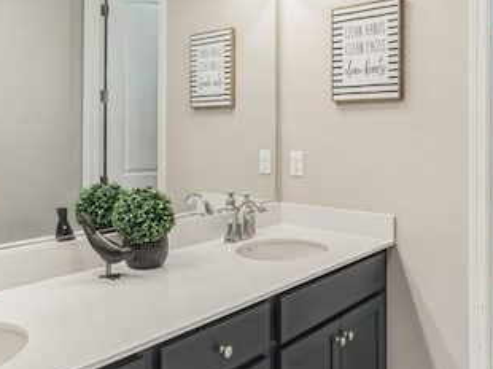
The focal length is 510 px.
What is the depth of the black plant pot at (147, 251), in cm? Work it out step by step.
Edge pixels: (125, 261), (169, 250)
Actual span ≈ 13.7 cm
Span in pixels = sqrt((169 - 125)^2 + (261 - 250)^2) = 45 px
Depth = focal length * actual span / span in pixels = 510 * 13.7 / 45 = 155.3 cm
